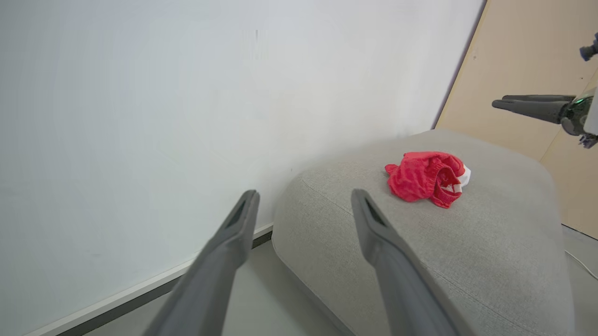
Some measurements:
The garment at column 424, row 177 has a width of 9.4 cm.
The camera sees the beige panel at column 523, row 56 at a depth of 94.4 cm.
